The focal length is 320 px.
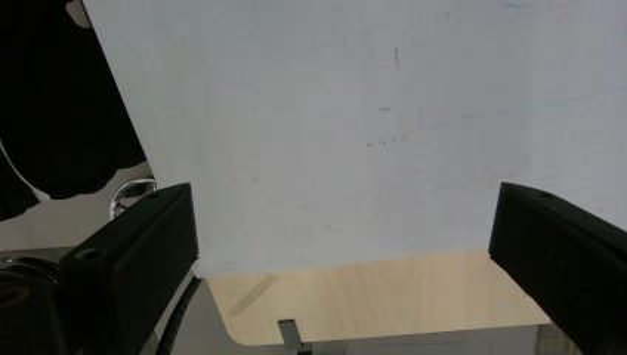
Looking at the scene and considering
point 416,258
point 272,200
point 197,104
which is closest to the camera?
point 197,104

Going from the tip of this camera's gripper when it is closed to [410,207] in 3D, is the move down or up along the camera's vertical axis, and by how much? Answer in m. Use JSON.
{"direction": "down", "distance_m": 0.021}

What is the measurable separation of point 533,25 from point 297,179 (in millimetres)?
211

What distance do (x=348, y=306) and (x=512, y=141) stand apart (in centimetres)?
23.2

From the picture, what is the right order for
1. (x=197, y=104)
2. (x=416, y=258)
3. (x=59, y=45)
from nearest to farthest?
1. (x=197, y=104)
2. (x=416, y=258)
3. (x=59, y=45)

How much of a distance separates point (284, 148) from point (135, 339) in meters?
0.220

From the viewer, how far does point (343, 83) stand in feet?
0.834

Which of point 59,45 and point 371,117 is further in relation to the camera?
point 59,45

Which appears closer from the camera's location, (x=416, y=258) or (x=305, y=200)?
(x=305, y=200)

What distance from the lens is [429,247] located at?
0.985 feet

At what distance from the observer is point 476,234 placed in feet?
0.954

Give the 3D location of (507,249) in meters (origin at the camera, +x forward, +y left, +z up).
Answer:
(0.091, -0.055, -0.021)

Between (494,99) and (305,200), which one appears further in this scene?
(305,200)

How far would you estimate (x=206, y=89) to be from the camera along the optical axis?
10.54 inches

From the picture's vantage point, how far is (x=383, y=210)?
291 mm

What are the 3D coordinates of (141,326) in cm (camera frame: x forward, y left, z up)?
(6.9, 3.7, -3.2)

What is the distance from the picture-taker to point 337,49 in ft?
0.807

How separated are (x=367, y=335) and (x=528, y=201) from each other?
0.333 meters

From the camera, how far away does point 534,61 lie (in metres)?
0.235

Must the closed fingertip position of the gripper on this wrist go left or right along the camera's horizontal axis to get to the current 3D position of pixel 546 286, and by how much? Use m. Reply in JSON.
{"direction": "right", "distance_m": 0.048}

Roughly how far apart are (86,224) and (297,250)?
1.076m

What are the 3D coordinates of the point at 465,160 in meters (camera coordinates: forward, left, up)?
(0.267, -0.127, 0.014)

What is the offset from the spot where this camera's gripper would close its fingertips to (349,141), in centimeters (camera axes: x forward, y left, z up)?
(15.9, -2.2, 3.7)

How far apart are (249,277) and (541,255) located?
0.318 meters

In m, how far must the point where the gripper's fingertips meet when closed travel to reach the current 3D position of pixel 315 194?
0.180

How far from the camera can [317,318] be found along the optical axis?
0.366 m

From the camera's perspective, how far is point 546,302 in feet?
0.258
